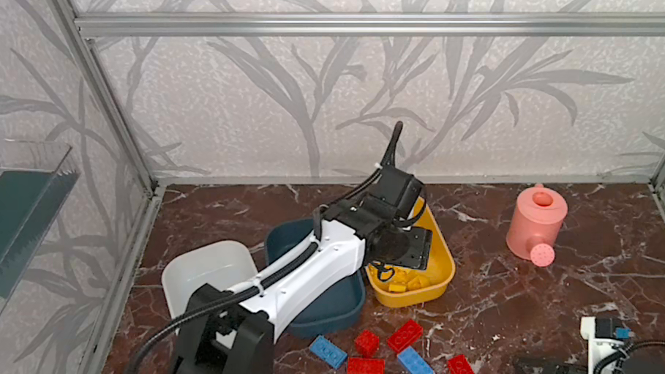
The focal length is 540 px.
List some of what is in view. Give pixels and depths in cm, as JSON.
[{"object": "small red lego brick", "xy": [366, 343], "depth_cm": 93.5}, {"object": "pink toy watering can", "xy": [539, 209], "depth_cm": 102.2}, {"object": "red lego brick", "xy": [369, 368], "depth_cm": 92.2}, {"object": "blue lego brick", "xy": [420, 368], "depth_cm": 92.6}, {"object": "red lego brick", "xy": [399, 342], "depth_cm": 95.2}, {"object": "blue lego brick", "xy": [331, 352], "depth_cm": 95.9}]
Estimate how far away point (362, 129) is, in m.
1.168
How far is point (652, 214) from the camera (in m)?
1.179
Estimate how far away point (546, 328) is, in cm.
99.7
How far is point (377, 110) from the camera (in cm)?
113.7
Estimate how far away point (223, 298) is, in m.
0.516
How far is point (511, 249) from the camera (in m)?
1.103
